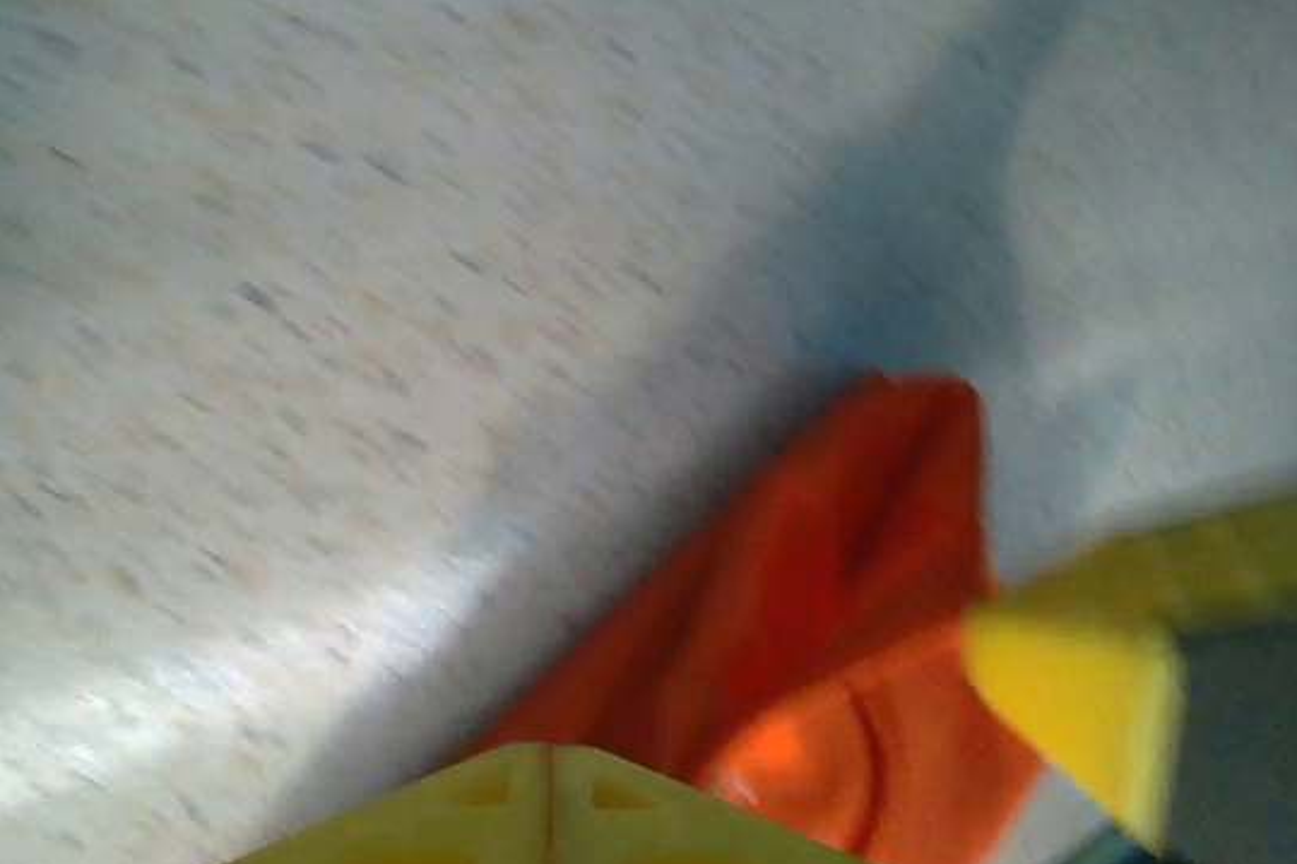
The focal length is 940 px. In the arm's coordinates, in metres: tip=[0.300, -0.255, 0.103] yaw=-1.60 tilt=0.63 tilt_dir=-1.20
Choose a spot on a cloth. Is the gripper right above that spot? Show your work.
Cloth: pixel (780, 670)
Spot straight below the gripper: (274, 548)
Gap right in the picture ≈ 0.090 m
Gap up in the picture ≈ -0.032 m
Picture right, in the arm's axes = (cos(yaw), sin(yaw)) = (cos(-1.60), sin(-1.60)) = (-0.029, -1.000)
Picture up, in the arm's axes = (-sin(yaw), cos(yaw)) = (1.000, -0.029)
Move = gap right × picture right + gap up × picture up = 0.090 × (-0.029, -1.000) + (-0.032) × (1.000, -0.029) = (-0.035, -0.089) m
New position = tip + move = (0.300, -0.255) + (-0.035, -0.089) = (0.265, -0.344) m
Distance to move = √((-0.035)² + (-0.089)²) = 0.096 m
Lined up (within 0.02 m)? 0.096 ≥ 0.02, so no
